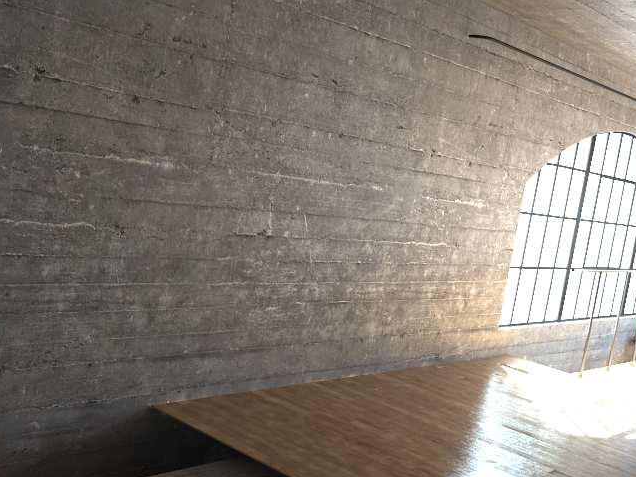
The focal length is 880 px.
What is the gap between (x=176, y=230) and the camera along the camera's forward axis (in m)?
4.20

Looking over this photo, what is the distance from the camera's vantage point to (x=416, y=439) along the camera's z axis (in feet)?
15.0

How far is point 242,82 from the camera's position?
433cm

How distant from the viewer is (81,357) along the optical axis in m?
3.92

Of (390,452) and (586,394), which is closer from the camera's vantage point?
(390,452)

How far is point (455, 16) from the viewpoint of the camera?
18.6 ft

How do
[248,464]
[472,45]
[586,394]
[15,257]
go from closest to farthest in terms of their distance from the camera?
[15,257] → [248,464] → [472,45] → [586,394]

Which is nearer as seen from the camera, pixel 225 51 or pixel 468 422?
pixel 225 51

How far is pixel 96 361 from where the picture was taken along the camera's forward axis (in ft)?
13.1

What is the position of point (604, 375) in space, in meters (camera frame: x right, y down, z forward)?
(2.24, 1.07, 7.11)

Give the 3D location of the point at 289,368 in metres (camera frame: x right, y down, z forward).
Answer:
(-0.17, 0.74, 5.09)

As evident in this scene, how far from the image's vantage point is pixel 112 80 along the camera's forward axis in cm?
373

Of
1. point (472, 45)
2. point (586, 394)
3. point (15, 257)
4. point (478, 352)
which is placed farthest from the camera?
point (478, 352)

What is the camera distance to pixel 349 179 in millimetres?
5165

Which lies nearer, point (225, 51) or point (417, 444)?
point (225, 51)

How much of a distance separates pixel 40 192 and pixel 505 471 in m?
2.53

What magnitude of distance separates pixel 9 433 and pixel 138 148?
52.5 inches

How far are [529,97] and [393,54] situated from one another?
182cm

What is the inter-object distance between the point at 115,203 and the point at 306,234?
137 centimetres

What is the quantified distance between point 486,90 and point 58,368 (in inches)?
144

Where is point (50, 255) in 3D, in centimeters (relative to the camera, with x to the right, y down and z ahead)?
(-113, 7, 368)

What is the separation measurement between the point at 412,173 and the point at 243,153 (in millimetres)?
1565

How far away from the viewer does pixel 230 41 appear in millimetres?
4213
